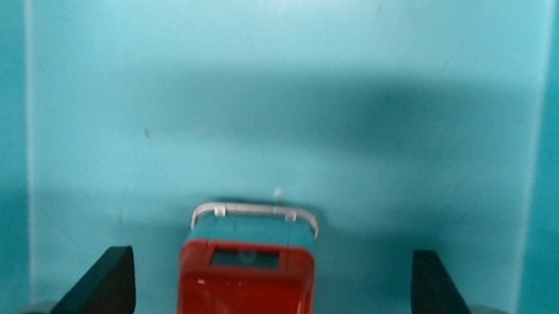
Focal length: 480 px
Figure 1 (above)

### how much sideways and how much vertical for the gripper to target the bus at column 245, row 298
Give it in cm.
Left: 1.0 cm and down: 0.6 cm

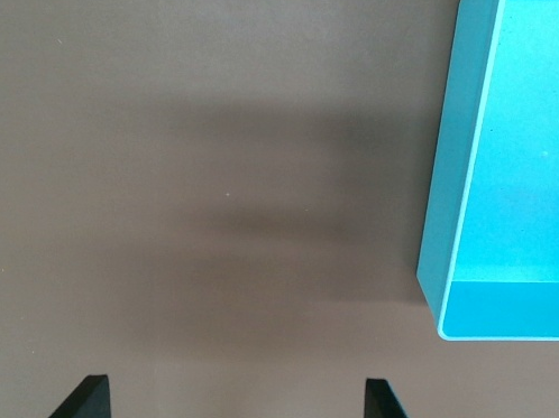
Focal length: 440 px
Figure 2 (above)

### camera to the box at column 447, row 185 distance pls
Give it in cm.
40.6 cm

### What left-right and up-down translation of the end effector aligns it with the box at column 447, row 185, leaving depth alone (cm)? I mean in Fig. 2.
Right: 17.9 cm and up: 7.4 cm

